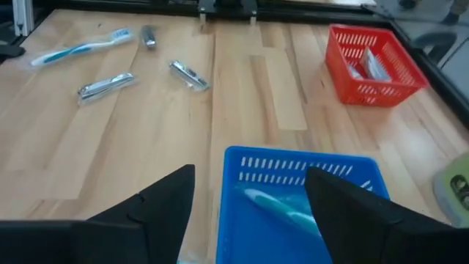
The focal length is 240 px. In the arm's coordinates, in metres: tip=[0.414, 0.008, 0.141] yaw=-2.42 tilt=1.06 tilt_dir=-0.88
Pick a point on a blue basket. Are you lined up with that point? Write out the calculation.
Blue basket: at (258, 240)
Going straight down, the gripper lands at: (232, 255)
Offset right in the image: about 0.025 m
Offset up in the image: about 0.014 m
Image right, in the arm's axes = (cos(yaw), sin(yaw)) = (cos(-2.42), sin(-2.42)) = (-0.751, -0.661)
Image up, in the arm's axes = (-sin(yaw), cos(yaw)) = (0.661, -0.751)
Move = offset right * image right + offset up * image up = 0.025 * (-0.751, -0.661) + 0.014 * (0.661, -0.751) = (-0.010, -0.027) m
New position = tip + move = (0.414, 0.008) + (-0.010, -0.027) = (0.404, -0.019) m
Distance to move = sqrt((-0.010)^2 + (-0.027)^2) = 0.029 m
Lined up (within 0.02 m)? 0.029 >= 0.02, so no
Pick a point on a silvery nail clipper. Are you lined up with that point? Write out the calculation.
Silvery nail clipper: at (93, 91)
Going straight down, the gripper lands at: (232, 255)
Offset right in the image: about -0.199 m
Offset up in the image: about 0.203 m
Image right, in the arm's axes = (cos(yaw), sin(yaw)) = (cos(-2.42), sin(-2.42)) = (-0.751, -0.661)
Image up, in the arm's axes = (-sin(yaw), cos(yaw)) = (0.661, -0.751)
Move = offset right * image right + offset up * image up = -0.199 * (-0.751, -0.661) + 0.203 * (0.661, -0.751) = (0.284, -0.021) m
New position = tip + move = (0.414, 0.008) + (0.284, -0.021) = (0.698, -0.013) m
Distance to move = sqrt(0.284^2 + (-0.021)^2) = 0.285 m
Lined up (within 0.02 m)? 0.285 >= 0.02, so no
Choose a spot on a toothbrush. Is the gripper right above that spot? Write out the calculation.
Toothbrush: at (121, 36)
Going straight down, the gripper lands at: (232, 255)
Offset right in the image: about -0.205 m
Offset up in the image: about 0.351 m
Image right, in the arm's axes = (cos(yaw), sin(yaw)) = (cos(-2.42), sin(-2.42)) = (-0.751, -0.661)
Image up, in the arm's axes = (-sin(yaw), cos(yaw)) = (0.661, -0.751)
Move = offset right * image right + offset up * image up = -0.205 * (-0.751, -0.661) + 0.351 * (0.661, -0.751) = (0.386, -0.128) m
New position = tip + move = (0.414, 0.008) + (0.386, -0.128) = (0.800, -0.120) m
Distance to move = sqrt(0.386^2 + (-0.128)^2) = 0.407 m
Lined up (within 0.02 m)? 0.407 >= 0.02, so no
